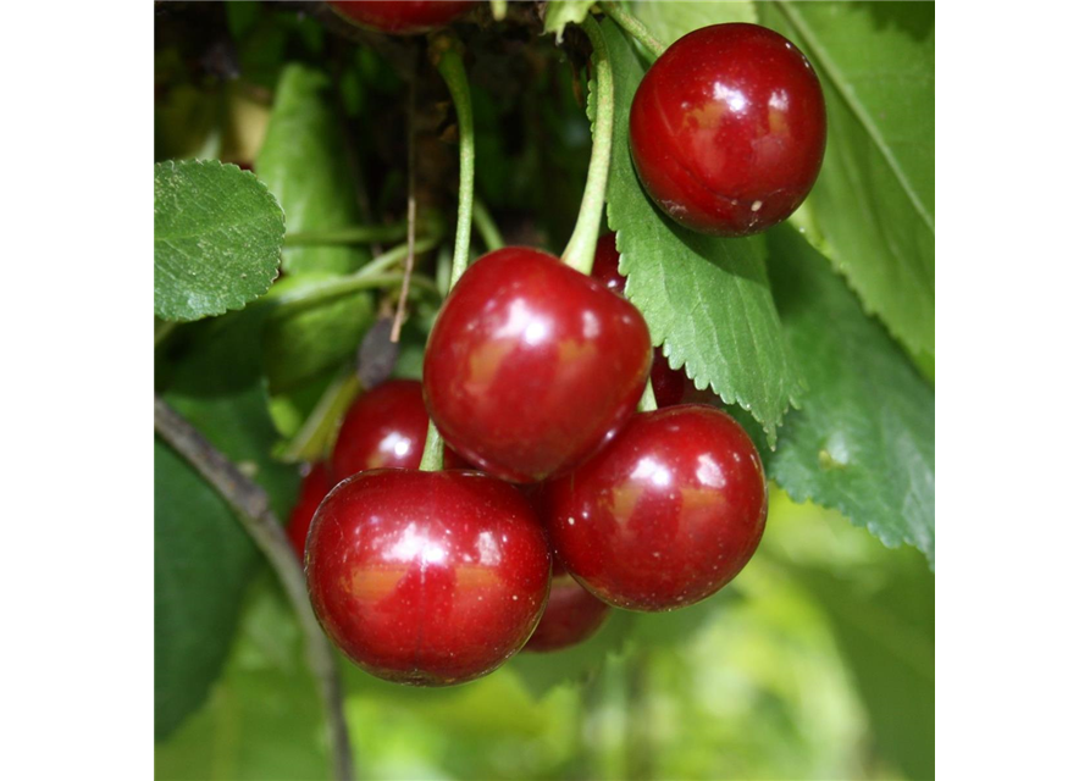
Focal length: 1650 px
Whats the length of the green stem seen at 464,200
Use metres. I'd put the green stem seen at 464,200 at 0.039 m.
Please estimate how far the green stem seen at 464,200 lies from the green leaf seen at 200,518. Use metres. Just about 0.062 m.
